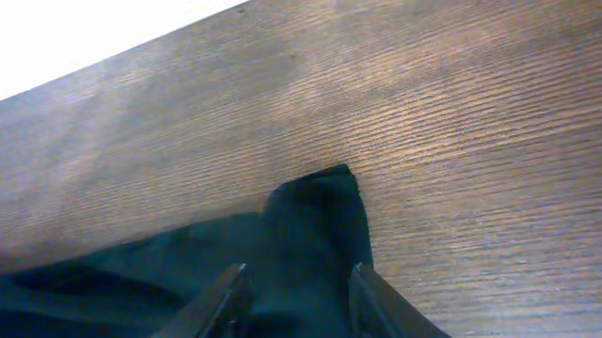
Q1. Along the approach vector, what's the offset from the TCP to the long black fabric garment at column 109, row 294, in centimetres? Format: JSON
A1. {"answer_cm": 7.5}

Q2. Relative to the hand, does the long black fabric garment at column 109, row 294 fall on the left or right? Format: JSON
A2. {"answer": "left"}

